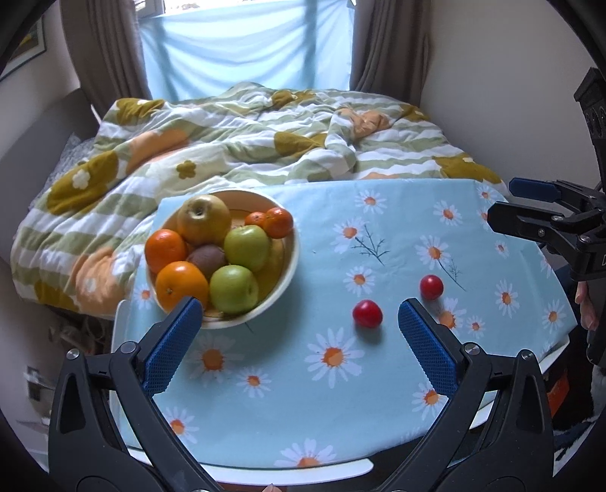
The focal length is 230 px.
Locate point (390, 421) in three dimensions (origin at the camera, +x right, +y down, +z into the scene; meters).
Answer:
(0.094, 0.200, 0.172)

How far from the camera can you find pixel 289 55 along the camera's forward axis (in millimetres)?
1131

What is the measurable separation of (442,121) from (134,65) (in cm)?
175.9

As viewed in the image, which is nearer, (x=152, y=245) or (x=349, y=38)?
(x=152, y=245)

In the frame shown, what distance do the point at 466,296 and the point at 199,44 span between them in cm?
162.8

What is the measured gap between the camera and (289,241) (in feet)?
0.926

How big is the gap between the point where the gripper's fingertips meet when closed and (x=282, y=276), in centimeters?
13.1

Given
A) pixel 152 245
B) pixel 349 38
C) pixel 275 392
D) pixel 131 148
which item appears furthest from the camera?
pixel 349 38

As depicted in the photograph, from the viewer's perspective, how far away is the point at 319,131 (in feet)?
2.702

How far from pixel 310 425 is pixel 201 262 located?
0.701ft

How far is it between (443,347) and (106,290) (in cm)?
69.2

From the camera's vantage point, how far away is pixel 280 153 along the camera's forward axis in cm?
71.6

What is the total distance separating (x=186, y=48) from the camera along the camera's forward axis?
0.950 metres

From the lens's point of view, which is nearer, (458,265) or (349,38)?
(458,265)

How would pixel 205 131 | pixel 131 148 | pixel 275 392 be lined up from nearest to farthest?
pixel 275 392 < pixel 131 148 < pixel 205 131

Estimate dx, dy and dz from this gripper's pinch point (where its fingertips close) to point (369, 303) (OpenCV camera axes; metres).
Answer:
(0.074, 0.043, 0.108)

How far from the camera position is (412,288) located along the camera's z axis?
0.271 meters

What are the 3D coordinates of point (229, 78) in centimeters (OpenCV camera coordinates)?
(-44.8, -95.6, 117.6)

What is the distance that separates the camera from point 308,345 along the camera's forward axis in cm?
23.2

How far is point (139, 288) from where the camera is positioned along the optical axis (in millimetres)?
258

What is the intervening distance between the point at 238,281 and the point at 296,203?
0.572ft

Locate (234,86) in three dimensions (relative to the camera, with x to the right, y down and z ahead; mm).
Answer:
(-372, -805, 1077)

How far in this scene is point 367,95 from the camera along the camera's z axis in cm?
110.3

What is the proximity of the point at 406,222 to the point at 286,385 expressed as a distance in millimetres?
283

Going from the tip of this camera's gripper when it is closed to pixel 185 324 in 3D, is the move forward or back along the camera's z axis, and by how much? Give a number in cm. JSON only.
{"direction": "back", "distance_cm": 4.2}

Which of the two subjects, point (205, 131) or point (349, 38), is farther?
point (349, 38)

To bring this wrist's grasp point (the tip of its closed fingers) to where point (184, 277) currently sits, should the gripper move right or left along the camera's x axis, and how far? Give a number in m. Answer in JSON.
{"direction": "left", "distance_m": 0.110}
